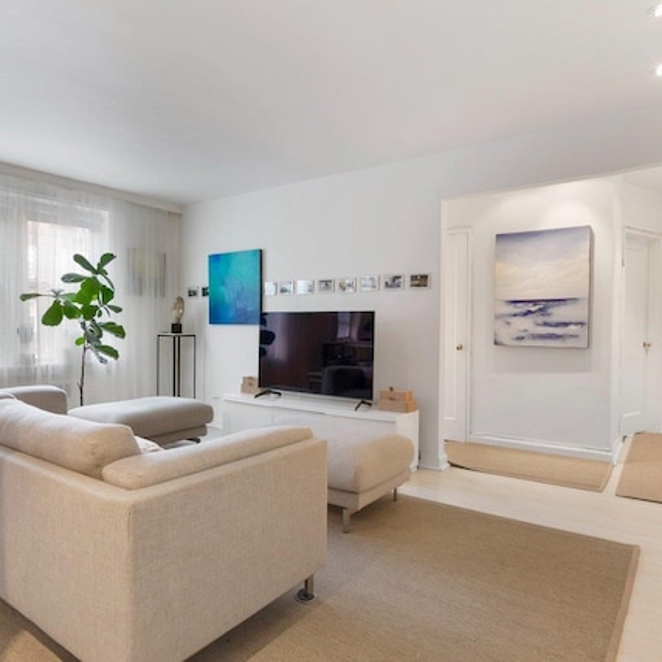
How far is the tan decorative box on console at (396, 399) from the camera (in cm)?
404.7
